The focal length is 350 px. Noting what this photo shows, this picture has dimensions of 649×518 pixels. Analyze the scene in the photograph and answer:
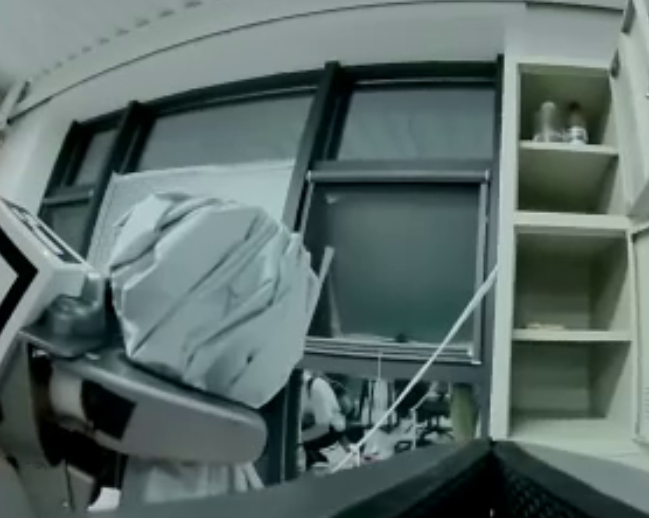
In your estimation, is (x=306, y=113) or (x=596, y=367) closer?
(x=596, y=367)

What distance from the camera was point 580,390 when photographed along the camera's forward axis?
769 millimetres

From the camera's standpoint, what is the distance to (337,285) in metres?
1.649

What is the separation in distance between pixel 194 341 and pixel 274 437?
1.520 meters

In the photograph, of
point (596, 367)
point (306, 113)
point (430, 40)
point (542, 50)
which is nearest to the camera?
point (596, 367)

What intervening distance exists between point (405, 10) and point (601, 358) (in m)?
1.725

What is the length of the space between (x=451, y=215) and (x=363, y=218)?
16.21 inches

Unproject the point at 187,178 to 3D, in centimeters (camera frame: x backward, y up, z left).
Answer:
(-222.4, 46.0, 81.7)

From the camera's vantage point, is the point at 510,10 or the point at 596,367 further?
the point at 510,10

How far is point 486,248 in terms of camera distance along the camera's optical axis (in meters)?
1.297

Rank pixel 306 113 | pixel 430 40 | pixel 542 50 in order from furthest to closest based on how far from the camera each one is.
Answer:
pixel 306 113 → pixel 430 40 → pixel 542 50

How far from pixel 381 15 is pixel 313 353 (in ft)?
5.240

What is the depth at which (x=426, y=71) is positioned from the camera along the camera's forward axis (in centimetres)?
169.2

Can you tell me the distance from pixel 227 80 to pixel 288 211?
1.162 metres

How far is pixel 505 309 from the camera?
22.59 inches

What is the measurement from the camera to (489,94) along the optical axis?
1.551 meters

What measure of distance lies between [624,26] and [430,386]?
134.5 centimetres

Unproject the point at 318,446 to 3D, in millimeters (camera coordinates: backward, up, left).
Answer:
(-1552, -831, 75)

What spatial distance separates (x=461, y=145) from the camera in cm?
153.7

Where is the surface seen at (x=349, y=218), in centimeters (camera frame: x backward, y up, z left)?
(-168.7, 18.9, -10.8)

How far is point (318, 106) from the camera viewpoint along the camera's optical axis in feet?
5.955

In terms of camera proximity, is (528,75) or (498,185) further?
(498,185)

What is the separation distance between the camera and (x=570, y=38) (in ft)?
3.660
